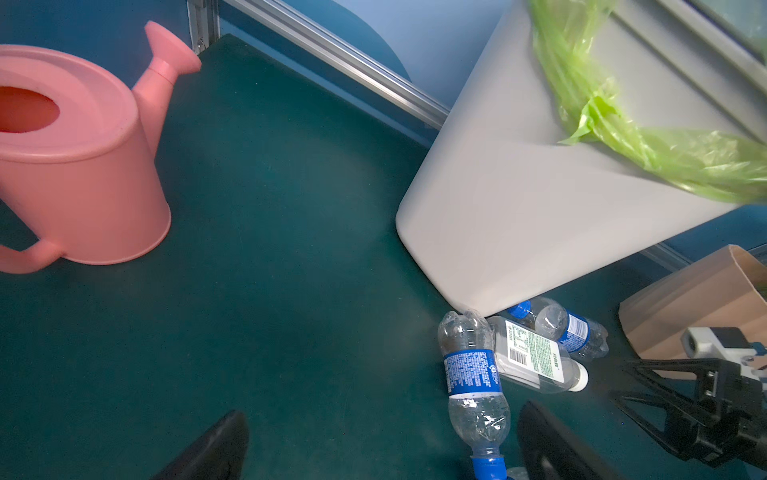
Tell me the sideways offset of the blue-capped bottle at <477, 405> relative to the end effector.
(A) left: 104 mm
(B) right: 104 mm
B
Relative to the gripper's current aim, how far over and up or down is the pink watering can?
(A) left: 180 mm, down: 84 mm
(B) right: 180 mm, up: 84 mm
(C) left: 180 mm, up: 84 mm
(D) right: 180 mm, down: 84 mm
C
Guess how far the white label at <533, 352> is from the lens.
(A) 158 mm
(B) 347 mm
B
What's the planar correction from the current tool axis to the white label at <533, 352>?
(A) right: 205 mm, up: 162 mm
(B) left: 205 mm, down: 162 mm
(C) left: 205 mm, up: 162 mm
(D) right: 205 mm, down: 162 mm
D
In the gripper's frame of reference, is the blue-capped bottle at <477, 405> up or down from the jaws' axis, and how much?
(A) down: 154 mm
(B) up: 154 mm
A
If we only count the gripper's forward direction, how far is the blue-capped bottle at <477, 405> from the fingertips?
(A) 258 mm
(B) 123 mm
B
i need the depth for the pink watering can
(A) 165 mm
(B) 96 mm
A
